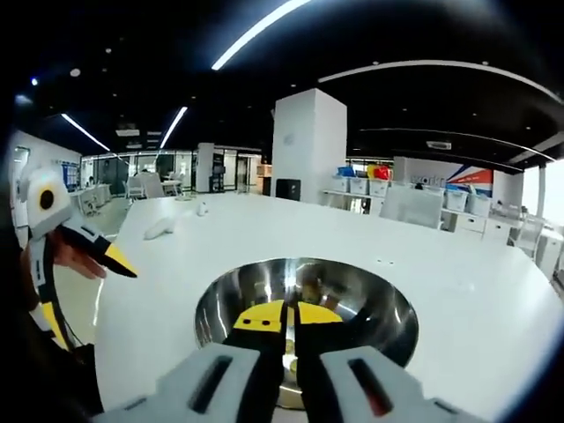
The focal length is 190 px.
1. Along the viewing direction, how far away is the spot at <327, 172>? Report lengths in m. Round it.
about 3.06 meters
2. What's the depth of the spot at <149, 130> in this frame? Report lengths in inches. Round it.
about 169 inches
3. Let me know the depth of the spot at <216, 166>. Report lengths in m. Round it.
about 5.73 meters
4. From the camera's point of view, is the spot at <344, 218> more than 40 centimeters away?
yep
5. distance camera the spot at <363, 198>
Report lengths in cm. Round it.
about 249 centimeters
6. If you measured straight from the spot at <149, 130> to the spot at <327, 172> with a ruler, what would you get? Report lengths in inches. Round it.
about 224 inches
